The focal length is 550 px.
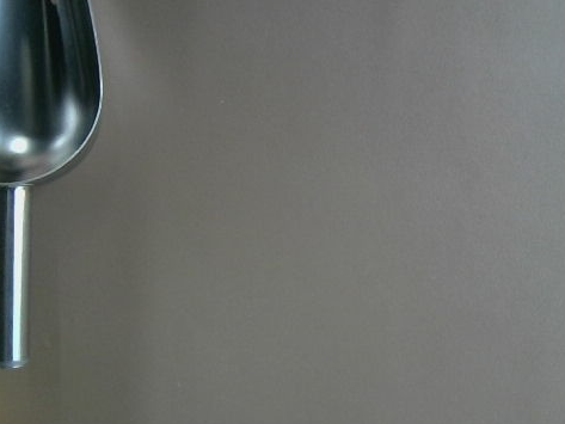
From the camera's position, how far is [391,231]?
0.352 meters

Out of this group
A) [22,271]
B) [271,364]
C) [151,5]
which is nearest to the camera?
[22,271]

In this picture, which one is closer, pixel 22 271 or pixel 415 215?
pixel 22 271

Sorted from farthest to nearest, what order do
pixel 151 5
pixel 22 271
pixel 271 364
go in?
pixel 271 364, pixel 151 5, pixel 22 271

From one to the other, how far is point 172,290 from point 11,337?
0.094 m

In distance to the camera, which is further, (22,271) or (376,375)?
(376,375)

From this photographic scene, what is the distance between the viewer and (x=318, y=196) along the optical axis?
0.347 m

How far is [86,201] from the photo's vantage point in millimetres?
340

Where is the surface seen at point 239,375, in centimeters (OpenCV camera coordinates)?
(-2.8, 10.5, 35.6)

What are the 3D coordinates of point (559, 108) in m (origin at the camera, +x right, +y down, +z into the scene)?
(0.178, -0.067, 0.349)

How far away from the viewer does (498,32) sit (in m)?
0.343

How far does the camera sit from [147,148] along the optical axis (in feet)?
1.113

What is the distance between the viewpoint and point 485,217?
354 millimetres

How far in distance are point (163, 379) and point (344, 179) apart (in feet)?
0.562

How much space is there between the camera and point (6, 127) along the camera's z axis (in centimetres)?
31.2

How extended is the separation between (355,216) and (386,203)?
0.071 feet

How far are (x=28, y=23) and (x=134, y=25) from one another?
57mm

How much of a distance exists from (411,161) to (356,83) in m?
0.060

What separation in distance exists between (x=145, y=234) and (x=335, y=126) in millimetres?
135

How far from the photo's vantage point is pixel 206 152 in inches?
13.43

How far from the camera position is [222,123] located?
1.116 ft

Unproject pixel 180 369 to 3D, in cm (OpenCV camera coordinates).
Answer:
(-6.5, 10.0, 35.3)
